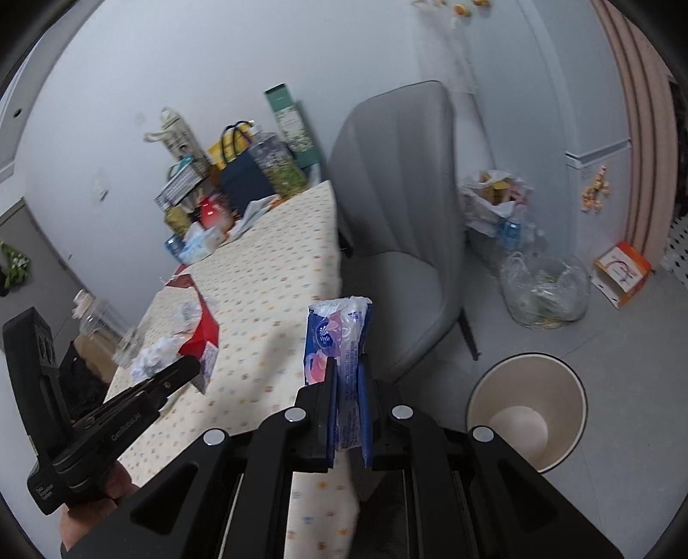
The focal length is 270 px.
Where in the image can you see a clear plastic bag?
[545, 288]

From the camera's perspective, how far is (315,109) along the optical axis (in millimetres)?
897

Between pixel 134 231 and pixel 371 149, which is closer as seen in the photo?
pixel 371 149

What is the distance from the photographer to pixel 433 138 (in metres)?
0.404

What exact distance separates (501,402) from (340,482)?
52.9 cm

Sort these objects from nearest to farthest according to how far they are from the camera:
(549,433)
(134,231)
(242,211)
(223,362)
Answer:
(223,362) < (549,433) < (242,211) < (134,231)

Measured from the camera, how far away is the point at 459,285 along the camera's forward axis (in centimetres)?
54.2

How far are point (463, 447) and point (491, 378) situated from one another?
1.562 ft

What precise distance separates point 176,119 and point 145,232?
0.644 m

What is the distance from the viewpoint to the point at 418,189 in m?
0.576

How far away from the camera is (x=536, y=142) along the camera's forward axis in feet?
2.122

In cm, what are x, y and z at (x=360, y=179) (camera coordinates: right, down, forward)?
(4.7, -29.3, 74.1)

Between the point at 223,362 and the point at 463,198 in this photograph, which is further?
the point at 463,198

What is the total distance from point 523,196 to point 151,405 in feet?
3.961

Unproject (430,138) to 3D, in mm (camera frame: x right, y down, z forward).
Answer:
(156, -256, 413)

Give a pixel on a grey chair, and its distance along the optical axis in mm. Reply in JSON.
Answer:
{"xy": [400, 223], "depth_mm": 736}

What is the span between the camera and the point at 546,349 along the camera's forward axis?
73.0 centimetres

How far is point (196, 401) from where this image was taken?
269mm

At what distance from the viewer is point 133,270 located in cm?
124.6

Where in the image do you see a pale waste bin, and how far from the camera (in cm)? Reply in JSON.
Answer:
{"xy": [527, 409], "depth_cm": 50.2}
